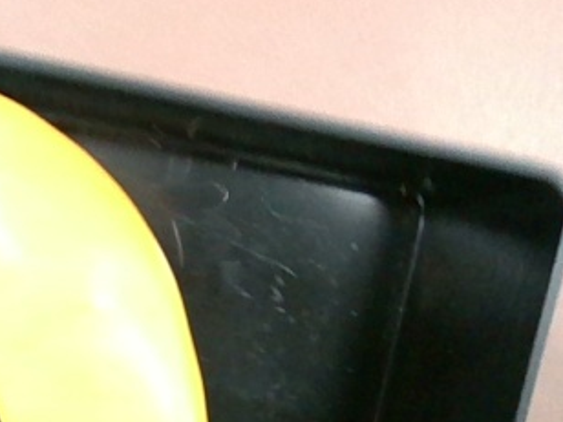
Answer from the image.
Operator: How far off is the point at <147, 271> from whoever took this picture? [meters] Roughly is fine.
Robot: 0.12 meters
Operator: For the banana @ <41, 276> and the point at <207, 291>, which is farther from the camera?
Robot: The point at <207, 291>
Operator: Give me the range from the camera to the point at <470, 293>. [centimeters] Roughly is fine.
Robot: 27 centimeters
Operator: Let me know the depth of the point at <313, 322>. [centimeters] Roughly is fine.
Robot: 31 centimeters
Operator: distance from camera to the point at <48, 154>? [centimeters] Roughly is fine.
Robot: 12 centimeters
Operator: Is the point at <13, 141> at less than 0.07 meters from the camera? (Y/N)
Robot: N
